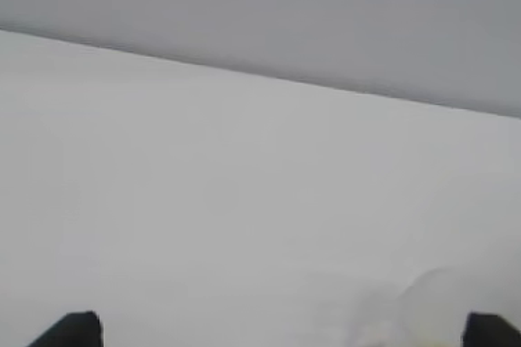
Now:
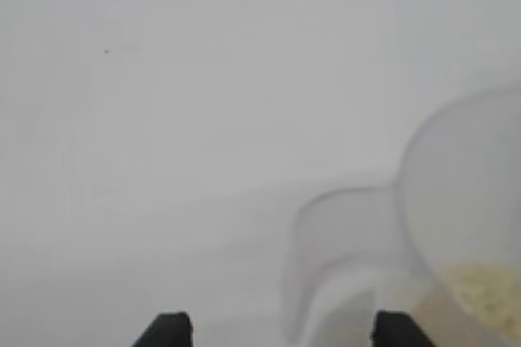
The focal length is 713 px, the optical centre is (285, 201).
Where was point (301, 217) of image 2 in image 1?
[364, 296]
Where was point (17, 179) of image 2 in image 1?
[220, 232]
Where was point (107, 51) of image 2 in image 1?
[277, 167]
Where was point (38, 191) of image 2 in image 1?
[229, 242]
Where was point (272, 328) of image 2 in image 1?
out of view
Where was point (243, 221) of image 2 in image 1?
[333, 289]
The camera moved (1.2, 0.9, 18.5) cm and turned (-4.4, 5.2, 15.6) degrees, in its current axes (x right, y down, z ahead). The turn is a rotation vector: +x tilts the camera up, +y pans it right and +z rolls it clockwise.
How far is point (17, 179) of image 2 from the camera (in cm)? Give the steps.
Same point in image 1: (220, 232)
Lens distortion: small
Without the rotation = (220, 232) rotated by (4.4, -5.2, -15.6) degrees = (158, 203)
Disparity in x = 158 − 17 = 141 px
Pixels from centre = 158 − 285 = -127 px
Depth = (focal length × move right − pixels from centre × move ahead) ÷ disparity = (713 × 1.2 − (-127) × 18.5) ÷ 141 = (855.6 − (-2349.5)) ÷ 141 = 3205.1 ÷ 141 = 22.7 cm
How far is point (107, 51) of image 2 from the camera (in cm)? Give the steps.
Same point in image 1: (277, 167)
Lens distortion: small
Without the rotation = (277, 167) rotated by (4.4, -5.2, -15.6) degrees = (196, 124)
Disparity in x = 196 − 107 = 89 px
Pixels from centre = 196 − 285 = -89 px
Depth = (focal length × move right − pixels from centre × move ahead) ÷ disparity = (713 × 1.2 − (-89) × 18.5) ÷ 89 = (855.6 − (-1646.5)) ÷ 89 = 2502.1 ÷ 89 = 28.1 cm
